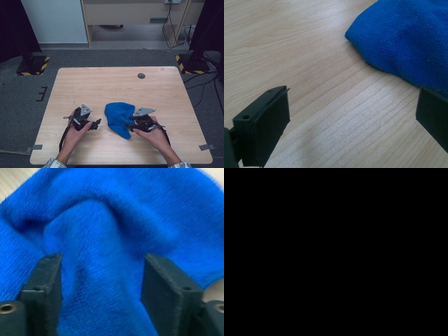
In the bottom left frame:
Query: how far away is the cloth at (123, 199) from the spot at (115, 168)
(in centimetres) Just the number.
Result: 3.0
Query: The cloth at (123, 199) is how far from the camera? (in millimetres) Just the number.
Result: 143
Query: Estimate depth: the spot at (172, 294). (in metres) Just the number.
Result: 0.075
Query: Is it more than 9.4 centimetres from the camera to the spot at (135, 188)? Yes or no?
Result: yes
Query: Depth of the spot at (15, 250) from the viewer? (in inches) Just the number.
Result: 5.1
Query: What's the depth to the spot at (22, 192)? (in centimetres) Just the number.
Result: 14.9
